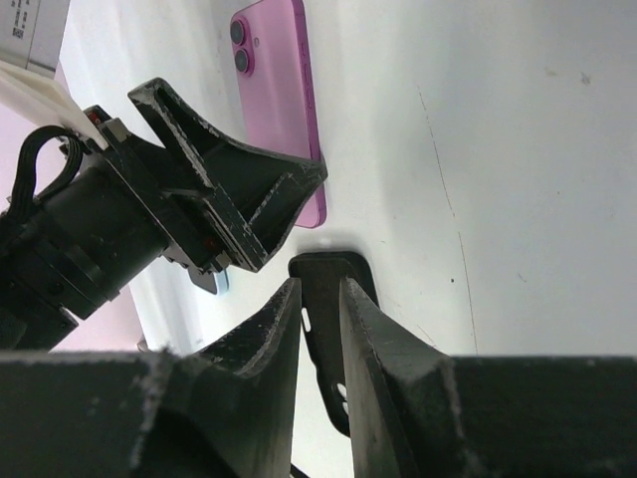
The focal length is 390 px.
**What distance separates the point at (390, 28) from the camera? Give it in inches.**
7.8 inches

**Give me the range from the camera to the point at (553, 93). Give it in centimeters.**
15.4 centimeters

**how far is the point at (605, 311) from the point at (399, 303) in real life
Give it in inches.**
4.3 inches

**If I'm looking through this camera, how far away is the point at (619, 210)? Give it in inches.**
5.8 inches

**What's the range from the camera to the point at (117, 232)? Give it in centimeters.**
18.8 centimeters

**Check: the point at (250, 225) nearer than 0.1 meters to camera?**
no

